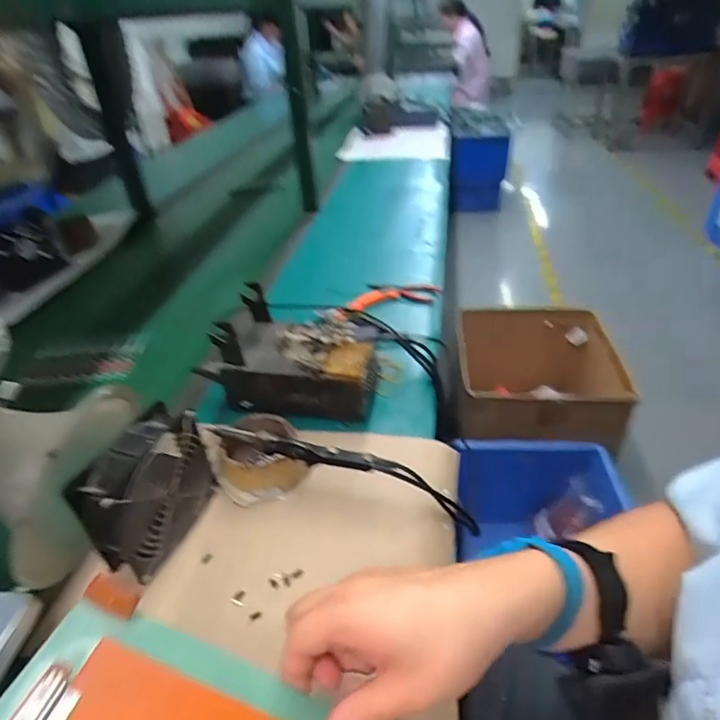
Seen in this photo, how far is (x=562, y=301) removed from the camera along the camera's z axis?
2.594 metres

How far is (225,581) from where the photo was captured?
0.443 meters

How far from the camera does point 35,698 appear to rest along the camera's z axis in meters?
0.230

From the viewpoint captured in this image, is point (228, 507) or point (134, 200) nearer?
point (228, 507)

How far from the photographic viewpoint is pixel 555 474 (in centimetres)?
116.9

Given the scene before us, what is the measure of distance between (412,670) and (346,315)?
462 millimetres

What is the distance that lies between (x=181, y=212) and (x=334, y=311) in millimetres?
1048

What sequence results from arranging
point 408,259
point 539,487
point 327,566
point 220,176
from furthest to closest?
1. point 220,176
2. point 539,487
3. point 408,259
4. point 327,566

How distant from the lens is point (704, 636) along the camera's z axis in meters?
0.273

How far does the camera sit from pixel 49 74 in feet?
3.406

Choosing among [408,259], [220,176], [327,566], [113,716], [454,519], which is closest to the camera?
[113,716]

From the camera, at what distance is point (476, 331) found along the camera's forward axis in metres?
1.503

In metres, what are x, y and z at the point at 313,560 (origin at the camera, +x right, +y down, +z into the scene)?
(-0.043, 0.185, 0.457)

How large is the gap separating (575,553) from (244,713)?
9.18 inches

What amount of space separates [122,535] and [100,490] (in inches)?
1.81

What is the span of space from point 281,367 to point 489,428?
0.790 meters

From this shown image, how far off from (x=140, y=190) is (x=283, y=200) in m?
0.357

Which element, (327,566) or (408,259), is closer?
(327,566)

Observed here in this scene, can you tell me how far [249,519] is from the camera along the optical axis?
499 millimetres

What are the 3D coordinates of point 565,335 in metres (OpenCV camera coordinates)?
(0.608, -0.072, 1.467)

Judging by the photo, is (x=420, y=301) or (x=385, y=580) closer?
(x=385, y=580)

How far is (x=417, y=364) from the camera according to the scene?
0.666 meters

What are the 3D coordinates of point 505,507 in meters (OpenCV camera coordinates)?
(0.357, 0.360, 1.218)
